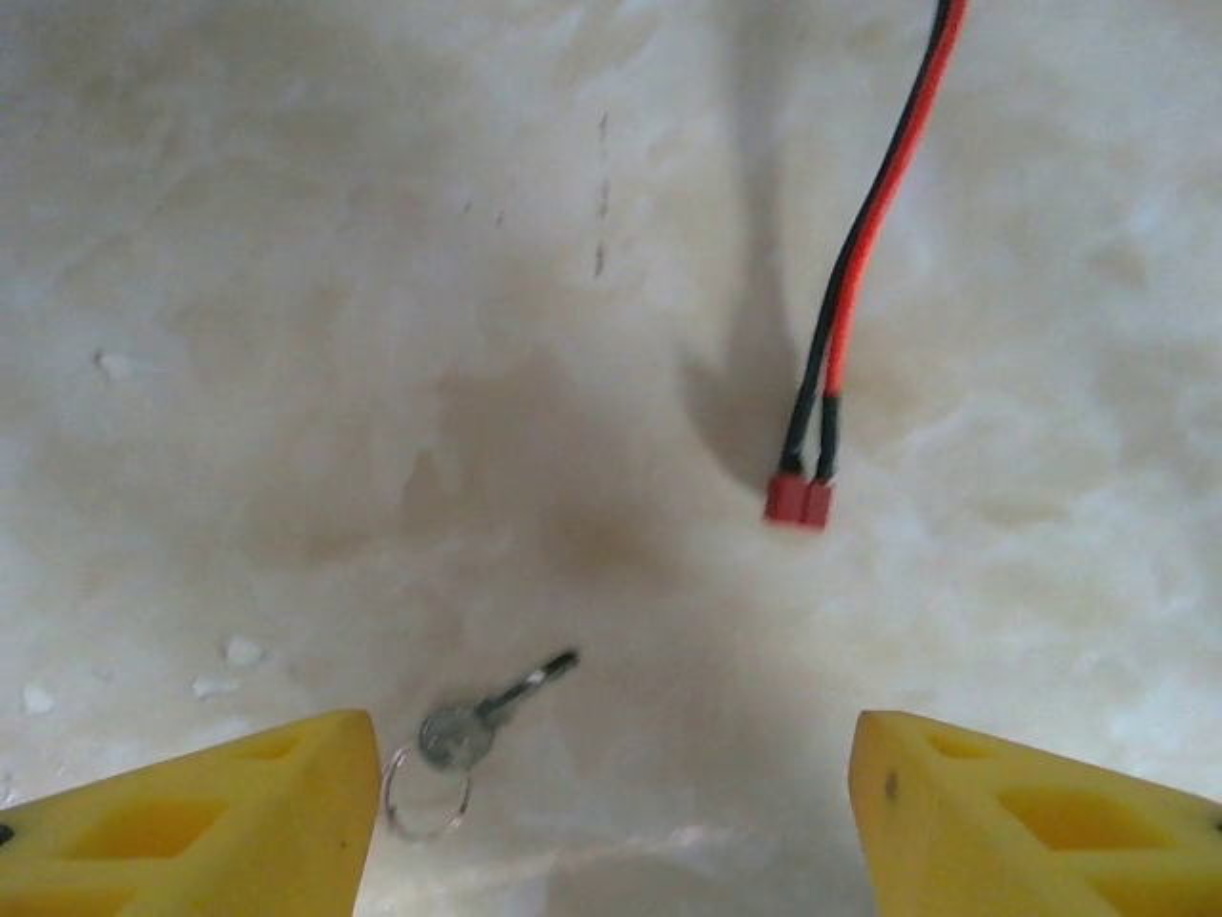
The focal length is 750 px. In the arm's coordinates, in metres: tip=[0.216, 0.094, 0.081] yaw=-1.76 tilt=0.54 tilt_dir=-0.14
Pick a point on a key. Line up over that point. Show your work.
Key: at (487, 717)
Spot straight below the gripper: (623, 655)
Gap right in the picture ≈ -0.030 m
Gap up in the picture ≈ -0.014 m
Picture right, in the arm's axes = (cos(yaw), sin(yaw)) = (cos(-1.76), sin(-1.76)) = (-0.188, -0.982)
Picture up, in the arm's axes = (-sin(yaw), cos(yaw)) = (0.982, -0.188)
Move = gap right × picture right + gap up × picture up = -0.030 × (-0.188, -0.982) + (-0.014) × (0.982, -0.188) = (-0.008, 0.032) m
Goal = tip + move = (0.216, 0.094) + (-0.008, 0.032) = (0.208, 0.126) m
Length of the move = √((-0.008)² + 0.032²) = 0.033 m
Lined up before moving (within 0.02 m)? 0.033 ≥ 0.02, so no
